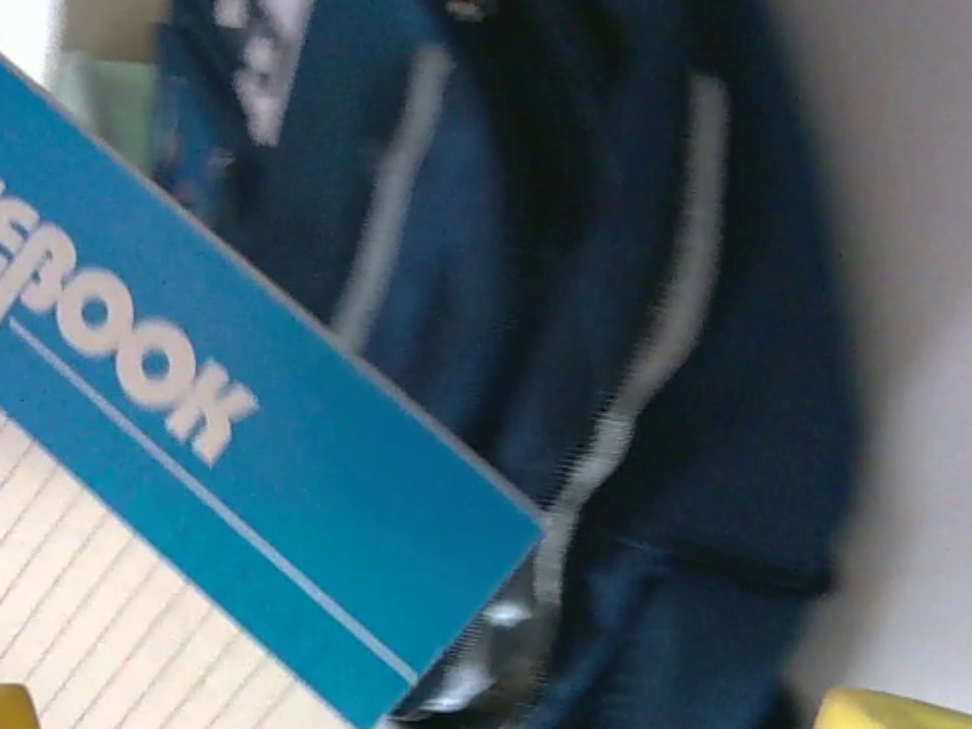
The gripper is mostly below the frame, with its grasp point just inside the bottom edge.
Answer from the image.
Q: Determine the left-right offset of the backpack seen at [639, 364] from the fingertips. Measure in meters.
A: For the fingers to line up with the backpack seen at [639, 364], the hand should shift 0.043 m right.
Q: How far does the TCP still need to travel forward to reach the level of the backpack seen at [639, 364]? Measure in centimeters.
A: In the pointing direction, the distance still to close between the jaws and the backpack seen at [639, 364] is 7.9 cm.
